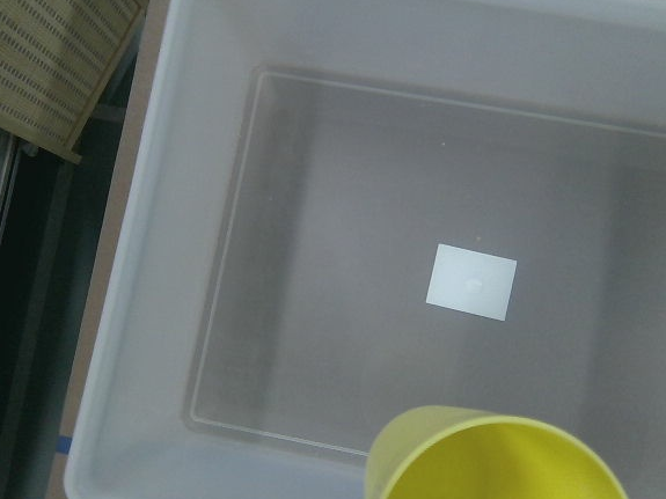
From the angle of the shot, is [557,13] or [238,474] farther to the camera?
[238,474]

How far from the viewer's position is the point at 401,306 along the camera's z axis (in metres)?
0.30

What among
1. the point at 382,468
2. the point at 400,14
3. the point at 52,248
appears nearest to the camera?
the point at 382,468

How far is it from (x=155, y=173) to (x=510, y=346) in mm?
206

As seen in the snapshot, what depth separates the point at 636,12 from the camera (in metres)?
0.22

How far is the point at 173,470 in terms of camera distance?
27.3 centimetres

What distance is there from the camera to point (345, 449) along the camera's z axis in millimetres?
298

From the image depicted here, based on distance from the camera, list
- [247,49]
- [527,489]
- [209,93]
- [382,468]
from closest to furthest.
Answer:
[382,468] → [527,489] → [209,93] → [247,49]

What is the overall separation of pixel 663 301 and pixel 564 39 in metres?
0.16

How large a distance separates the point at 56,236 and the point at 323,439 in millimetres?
971

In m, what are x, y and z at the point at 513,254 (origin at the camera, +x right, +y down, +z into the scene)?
(0.102, 0.003, 0.303)

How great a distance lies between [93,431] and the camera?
233 millimetres

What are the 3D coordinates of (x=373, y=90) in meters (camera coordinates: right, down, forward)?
(0.024, -0.092, 0.314)

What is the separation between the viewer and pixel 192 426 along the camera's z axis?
0.989ft

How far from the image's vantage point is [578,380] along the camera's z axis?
0.30 m

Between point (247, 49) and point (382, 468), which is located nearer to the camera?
point (382, 468)

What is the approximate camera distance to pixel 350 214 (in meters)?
0.31

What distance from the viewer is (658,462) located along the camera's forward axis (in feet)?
0.95

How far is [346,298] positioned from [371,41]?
13.7cm

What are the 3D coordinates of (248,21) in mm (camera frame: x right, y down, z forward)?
(-43, -117, 278)

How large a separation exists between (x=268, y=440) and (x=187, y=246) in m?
0.12

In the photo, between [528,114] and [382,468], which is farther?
[528,114]

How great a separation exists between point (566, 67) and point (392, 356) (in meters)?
0.17
